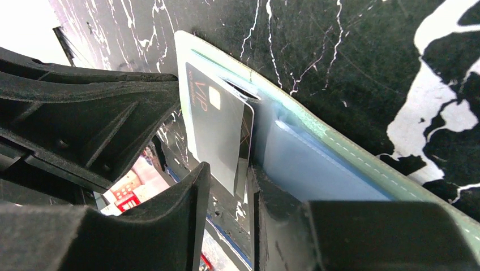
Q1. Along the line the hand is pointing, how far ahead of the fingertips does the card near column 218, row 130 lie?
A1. 0.5in

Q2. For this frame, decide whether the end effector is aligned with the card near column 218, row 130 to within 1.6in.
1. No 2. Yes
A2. 2

